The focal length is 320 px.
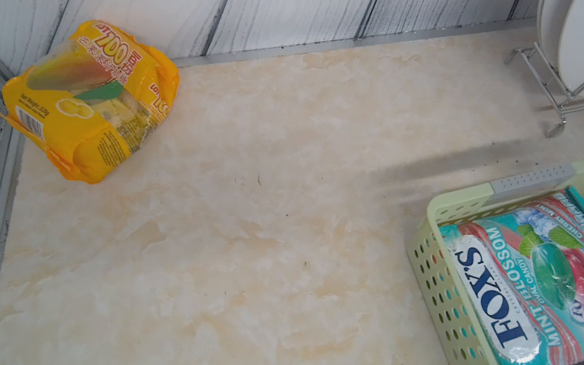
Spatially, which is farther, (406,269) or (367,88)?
(367,88)

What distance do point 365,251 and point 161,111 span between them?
0.278m

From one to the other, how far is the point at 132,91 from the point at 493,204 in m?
0.394

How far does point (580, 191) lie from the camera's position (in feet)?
1.073

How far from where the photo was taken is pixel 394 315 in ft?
1.032

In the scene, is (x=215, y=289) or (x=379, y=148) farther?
(x=379, y=148)

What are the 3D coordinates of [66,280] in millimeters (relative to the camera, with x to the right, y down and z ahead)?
(-233, 96, 315)

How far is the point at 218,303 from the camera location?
1.022 feet

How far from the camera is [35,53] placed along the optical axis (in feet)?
1.417

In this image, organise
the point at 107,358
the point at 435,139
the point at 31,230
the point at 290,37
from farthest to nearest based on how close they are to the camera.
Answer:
the point at 290,37 > the point at 435,139 > the point at 31,230 > the point at 107,358

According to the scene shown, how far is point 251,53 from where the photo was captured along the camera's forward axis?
0.471 meters

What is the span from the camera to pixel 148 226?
345 mm

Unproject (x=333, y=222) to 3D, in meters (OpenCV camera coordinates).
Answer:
(0.046, 0.043, 0.356)

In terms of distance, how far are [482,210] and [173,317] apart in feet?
1.020

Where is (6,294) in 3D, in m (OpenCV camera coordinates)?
(-0.291, 0.106, 0.307)

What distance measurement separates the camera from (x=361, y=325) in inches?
12.14

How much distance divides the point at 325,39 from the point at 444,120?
0.666 feet

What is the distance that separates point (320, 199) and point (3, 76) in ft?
1.486

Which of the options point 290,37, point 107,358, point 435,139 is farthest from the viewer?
point 290,37

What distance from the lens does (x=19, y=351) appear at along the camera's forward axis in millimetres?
284

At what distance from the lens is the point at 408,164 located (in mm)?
394

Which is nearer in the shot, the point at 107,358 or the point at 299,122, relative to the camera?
the point at 107,358

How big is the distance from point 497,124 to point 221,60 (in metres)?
0.375
